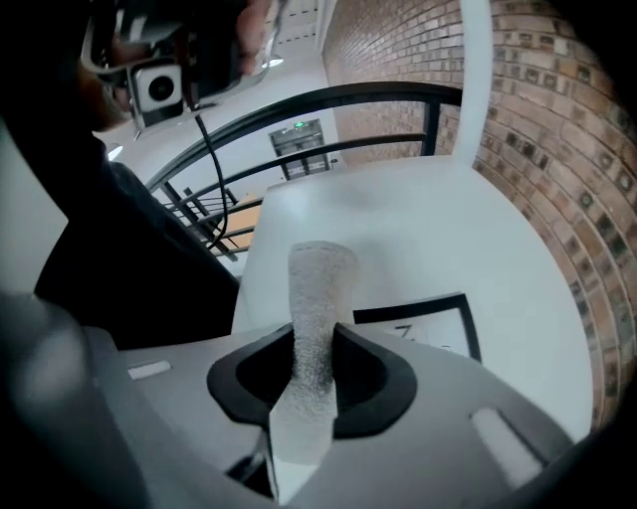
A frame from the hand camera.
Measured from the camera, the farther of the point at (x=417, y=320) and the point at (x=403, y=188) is the point at (x=403, y=188).
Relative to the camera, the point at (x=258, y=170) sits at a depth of 63.0 cm.
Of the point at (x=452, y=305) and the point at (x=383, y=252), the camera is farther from the point at (x=383, y=252).
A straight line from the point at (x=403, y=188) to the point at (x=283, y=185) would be 29.8 cm long.
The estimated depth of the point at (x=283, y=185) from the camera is 38.3 cm.
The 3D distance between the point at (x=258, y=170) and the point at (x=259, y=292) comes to 64.8 cm.
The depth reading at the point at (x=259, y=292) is 19.9 cm.
